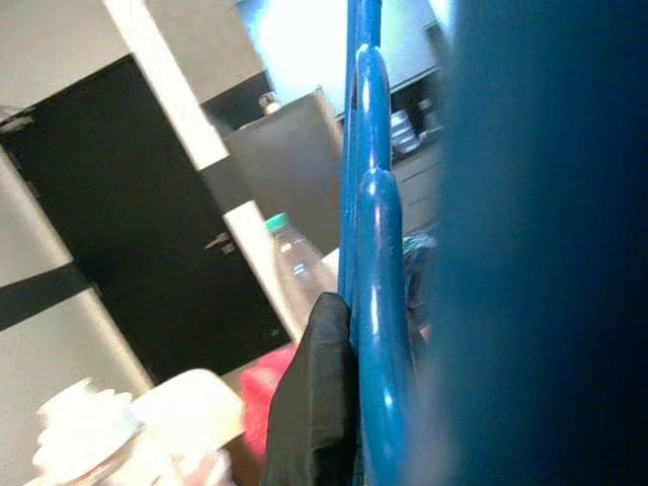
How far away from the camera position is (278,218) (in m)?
0.497

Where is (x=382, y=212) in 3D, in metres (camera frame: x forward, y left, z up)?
(0.083, -0.012, 0.006)

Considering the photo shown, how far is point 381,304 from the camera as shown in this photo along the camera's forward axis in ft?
0.242

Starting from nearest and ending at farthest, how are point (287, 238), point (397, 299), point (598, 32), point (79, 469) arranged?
point (598, 32)
point (397, 299)
point (79, 469)
point (287, 238)

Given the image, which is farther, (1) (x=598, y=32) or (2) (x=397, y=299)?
(2) (x=397, y=299)

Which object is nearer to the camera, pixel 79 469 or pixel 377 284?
pixel 377 284

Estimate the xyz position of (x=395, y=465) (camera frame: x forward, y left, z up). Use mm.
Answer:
(65, -11, -35)

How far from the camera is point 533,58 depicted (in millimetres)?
49

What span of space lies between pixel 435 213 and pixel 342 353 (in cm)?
3.6

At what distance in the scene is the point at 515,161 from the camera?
51 mm

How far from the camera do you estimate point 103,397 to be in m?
0.313

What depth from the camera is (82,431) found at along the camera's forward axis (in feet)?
0.925

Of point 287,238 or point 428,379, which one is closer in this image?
point 428,379

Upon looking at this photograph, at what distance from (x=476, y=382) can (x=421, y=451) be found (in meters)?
0.016

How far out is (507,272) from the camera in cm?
5.2

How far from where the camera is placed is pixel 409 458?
0.063m

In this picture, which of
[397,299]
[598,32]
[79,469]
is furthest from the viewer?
[79,469]

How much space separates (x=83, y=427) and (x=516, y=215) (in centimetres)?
32.7

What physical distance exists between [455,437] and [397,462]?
0.044ft

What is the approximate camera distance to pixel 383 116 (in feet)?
0.338

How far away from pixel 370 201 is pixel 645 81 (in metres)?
0.048

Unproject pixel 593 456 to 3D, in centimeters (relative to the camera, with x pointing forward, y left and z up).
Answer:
(4.9, -3.3, -2.6)

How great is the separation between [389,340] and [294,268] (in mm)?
428
